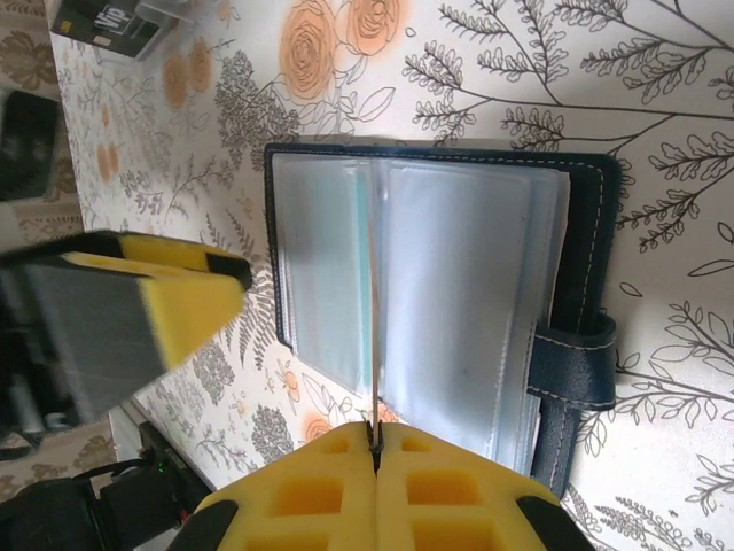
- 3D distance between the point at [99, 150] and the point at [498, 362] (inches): 18.7
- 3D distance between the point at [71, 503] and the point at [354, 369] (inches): 13.5
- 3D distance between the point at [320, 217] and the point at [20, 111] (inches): 4.6
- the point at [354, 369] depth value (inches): 7.4
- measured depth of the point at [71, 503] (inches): 14.6
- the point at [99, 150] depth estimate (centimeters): 45.3
